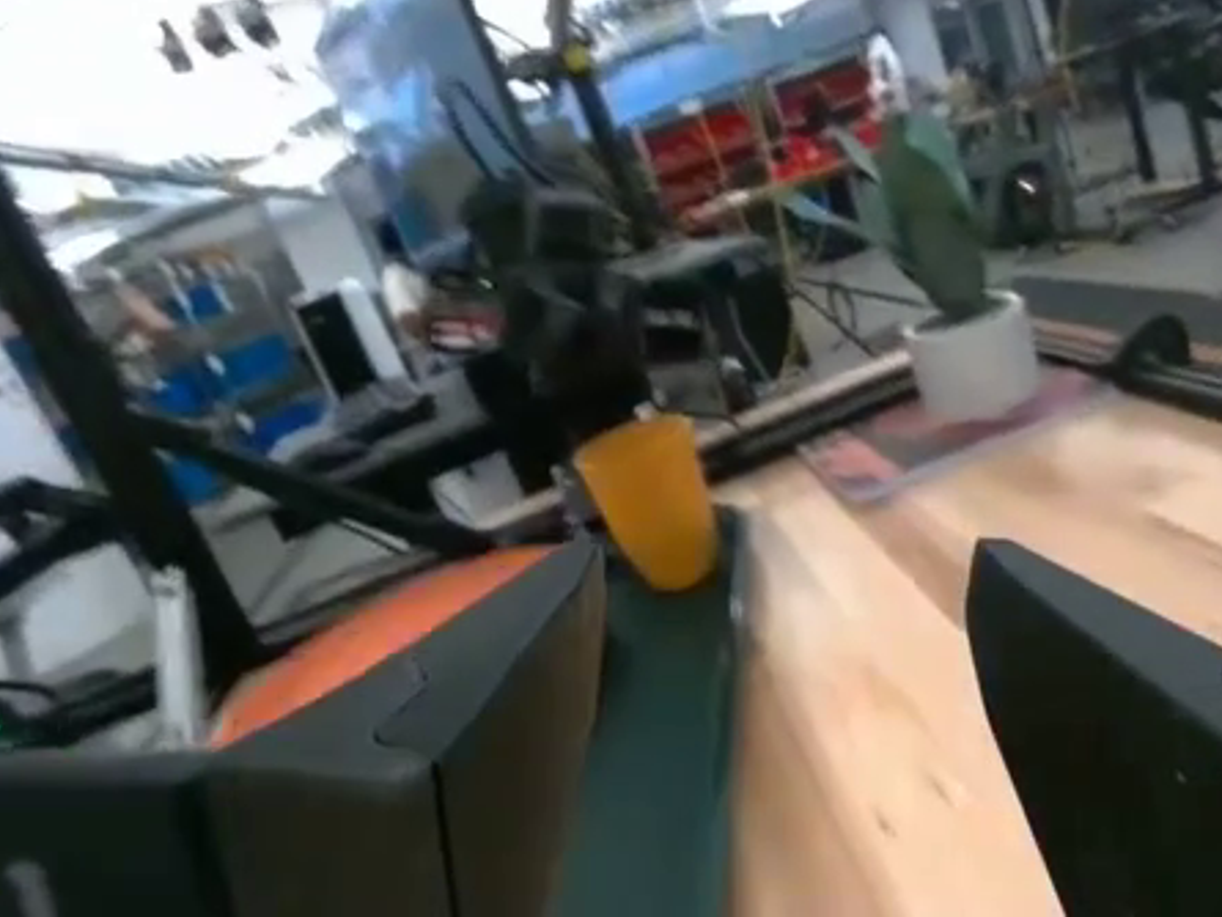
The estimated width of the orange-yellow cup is 7.0 cm.
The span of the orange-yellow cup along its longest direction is 11.8 cm.
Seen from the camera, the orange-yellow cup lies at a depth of 58.2 cm.
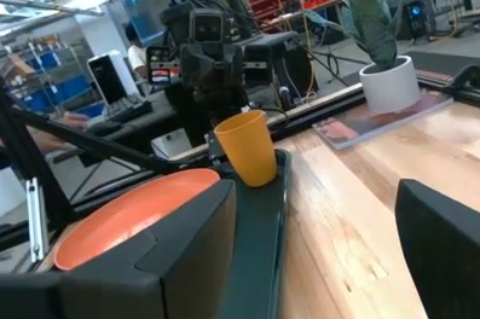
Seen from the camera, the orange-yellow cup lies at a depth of 57.5 cm.
